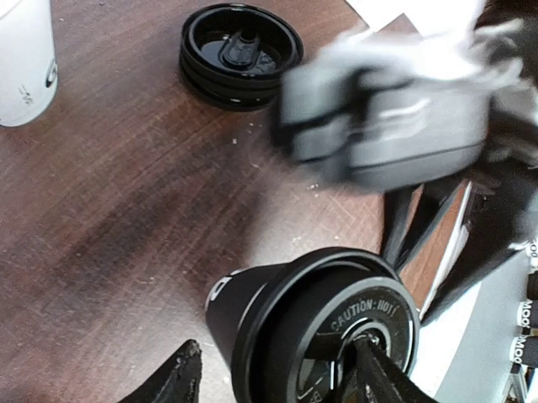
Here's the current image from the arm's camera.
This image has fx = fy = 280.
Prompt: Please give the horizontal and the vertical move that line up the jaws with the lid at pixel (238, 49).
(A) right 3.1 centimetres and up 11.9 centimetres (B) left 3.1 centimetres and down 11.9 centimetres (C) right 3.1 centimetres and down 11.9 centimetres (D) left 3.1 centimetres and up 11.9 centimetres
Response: D

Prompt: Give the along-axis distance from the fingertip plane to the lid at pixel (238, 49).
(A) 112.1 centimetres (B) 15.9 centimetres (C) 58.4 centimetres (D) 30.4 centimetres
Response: B

